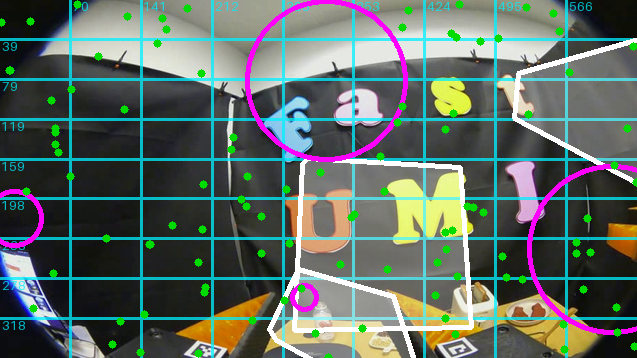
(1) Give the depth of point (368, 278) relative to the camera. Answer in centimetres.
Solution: 77.3 centimetres.
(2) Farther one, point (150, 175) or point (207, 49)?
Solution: Point (207, 49).
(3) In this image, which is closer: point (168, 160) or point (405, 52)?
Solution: Point (168, 160).
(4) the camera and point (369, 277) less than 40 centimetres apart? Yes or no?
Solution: No.
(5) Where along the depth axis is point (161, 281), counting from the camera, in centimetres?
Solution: 65.5 centimetres.
